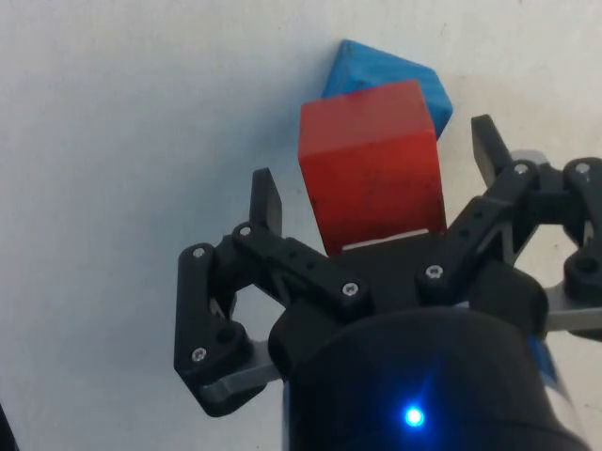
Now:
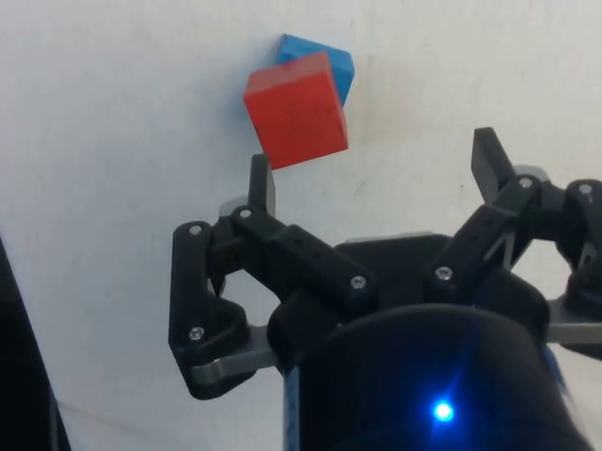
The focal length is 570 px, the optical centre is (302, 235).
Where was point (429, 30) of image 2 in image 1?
[552, 46]
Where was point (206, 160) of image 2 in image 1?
[222, 196]
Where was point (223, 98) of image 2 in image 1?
[251, 119]
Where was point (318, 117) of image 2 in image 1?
[407, 192]
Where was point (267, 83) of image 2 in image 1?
[333, 135]
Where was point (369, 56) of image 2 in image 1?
[460, 76]
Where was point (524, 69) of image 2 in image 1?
out of view
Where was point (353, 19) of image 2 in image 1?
[446, 24]
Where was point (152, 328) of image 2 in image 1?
[142, 383]
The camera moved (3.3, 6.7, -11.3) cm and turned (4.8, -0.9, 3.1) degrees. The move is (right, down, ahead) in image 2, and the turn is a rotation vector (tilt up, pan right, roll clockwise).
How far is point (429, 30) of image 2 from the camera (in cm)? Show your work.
In image 1: (552, 46)
Lens distortion: small
Corrected for the turn = (552, 46) rotated by (-4.8, 0.9, -3.1) degrees = (547, 83)
Disparity in x = 547 − 429 = 118 px
Pixels from centre = 547 − 302 = 245 px
Depth = (focal length × move right − pixels from centre × move ahead) / disparity = (570 × 3.3 − 245 × (-11.3)) / 118 = (1881 − (-2768.5)) / 118 = 4649.5 / 118 = 39.4 cm
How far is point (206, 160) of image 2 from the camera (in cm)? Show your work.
In image 1: (222, 196)
Lens distortion: small
Corrected for the turn = (222, 196) rotated by (-4.8, 0.9, -3.1) degrees = (231, 248)
Disparity in y = 248 − 160 = 88 px
Pixels from centre = 248 − 235 = 13 px
Depth = (focal length × move down − pixels from centre × move ahead) / disparity = (570 × 6.7 − 13 × (-11.3)) / 88 = (3819 − (-146.9)) / 88 = 3965.9 / 88 = 45.1 cm
